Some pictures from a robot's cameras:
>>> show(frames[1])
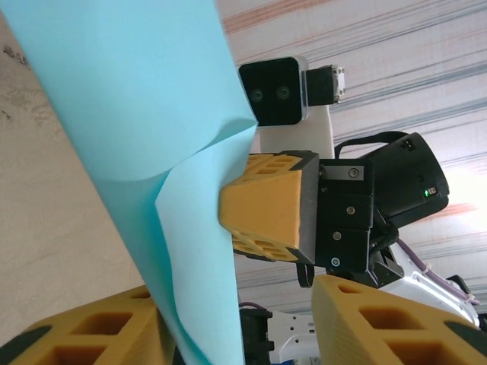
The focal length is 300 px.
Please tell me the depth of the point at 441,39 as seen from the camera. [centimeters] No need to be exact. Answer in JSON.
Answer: {"answer_cm": 57}
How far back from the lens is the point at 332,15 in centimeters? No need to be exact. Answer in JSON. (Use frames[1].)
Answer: {"answer_cm": 59}
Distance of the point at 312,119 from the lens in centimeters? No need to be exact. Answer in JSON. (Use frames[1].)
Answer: {"answer_cm": 19}
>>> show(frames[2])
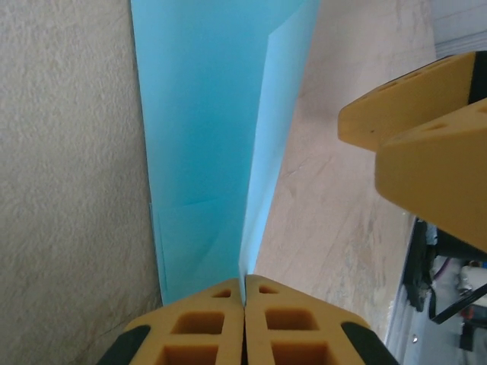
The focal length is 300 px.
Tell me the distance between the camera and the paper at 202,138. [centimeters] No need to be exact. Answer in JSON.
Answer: {"answer_cm": 10}
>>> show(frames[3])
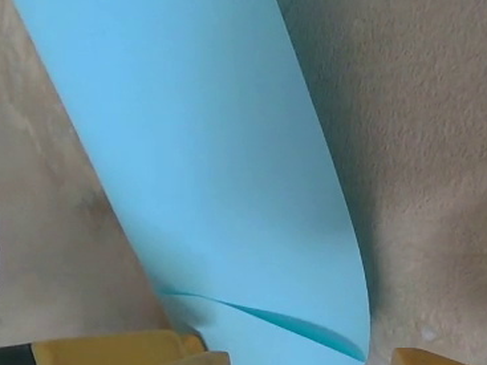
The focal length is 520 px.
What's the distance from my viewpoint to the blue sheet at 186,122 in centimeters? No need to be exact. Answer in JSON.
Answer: {"answer_cm": 13}
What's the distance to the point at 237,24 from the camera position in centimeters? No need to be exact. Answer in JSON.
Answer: {"answer_cm": 11}
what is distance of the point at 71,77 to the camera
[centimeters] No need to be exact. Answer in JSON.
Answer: {"answer_cm": 16}
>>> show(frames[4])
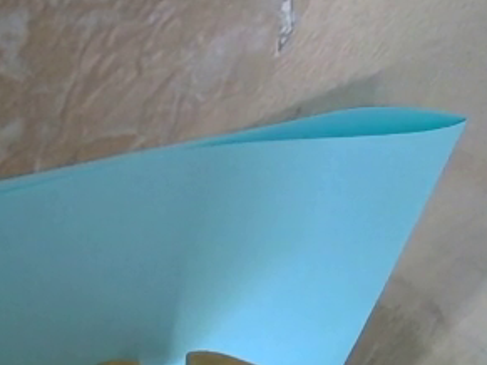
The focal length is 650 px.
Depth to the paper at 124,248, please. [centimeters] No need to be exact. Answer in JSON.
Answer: {"answer_cm": 8}
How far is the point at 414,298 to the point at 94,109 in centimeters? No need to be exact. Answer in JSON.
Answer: {"answer_cm": 14}
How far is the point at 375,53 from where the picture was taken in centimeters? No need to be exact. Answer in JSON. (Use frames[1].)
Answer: {"answer_cm": 59}
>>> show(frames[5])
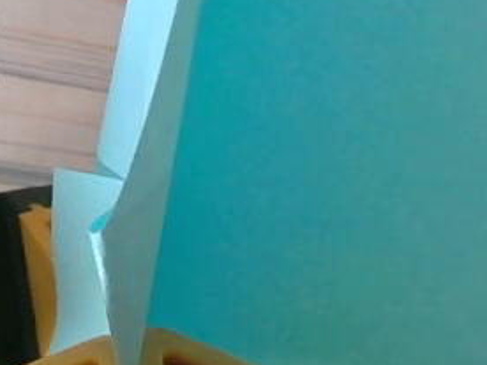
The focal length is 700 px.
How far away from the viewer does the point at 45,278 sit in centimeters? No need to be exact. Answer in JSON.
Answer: {"answer_cm": 17}
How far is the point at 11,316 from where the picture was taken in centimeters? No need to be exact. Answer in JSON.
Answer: {"answer_cm": 19}
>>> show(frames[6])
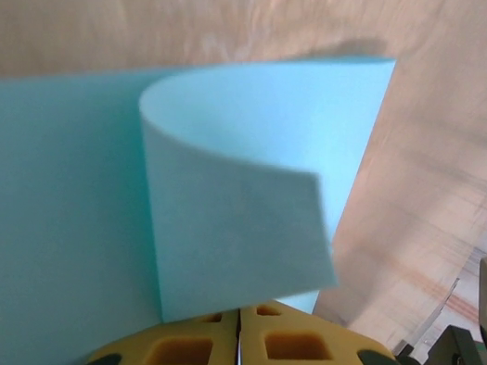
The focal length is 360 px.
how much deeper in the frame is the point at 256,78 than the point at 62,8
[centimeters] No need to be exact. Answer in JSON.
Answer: {"answer_cm": 2}
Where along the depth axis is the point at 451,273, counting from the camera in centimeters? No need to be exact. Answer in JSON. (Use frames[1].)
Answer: {"answer_cm": 70}
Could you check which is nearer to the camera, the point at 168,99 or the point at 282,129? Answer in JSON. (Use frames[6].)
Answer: {"answer": "point at 168,99"}
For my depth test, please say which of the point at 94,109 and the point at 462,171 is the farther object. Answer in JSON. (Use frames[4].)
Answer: {"answer": "point at 462,171"}
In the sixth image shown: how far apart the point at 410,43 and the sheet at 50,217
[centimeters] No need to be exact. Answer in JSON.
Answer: {"answer_cm": 10}
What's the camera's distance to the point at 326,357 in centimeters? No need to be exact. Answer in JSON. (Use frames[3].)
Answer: {"answer_cm": 13}
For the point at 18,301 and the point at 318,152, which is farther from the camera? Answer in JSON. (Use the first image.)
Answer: {"answer": "point at 18,301"}
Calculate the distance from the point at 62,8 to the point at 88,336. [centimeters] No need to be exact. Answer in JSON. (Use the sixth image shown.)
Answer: {"answer_cm": 5}
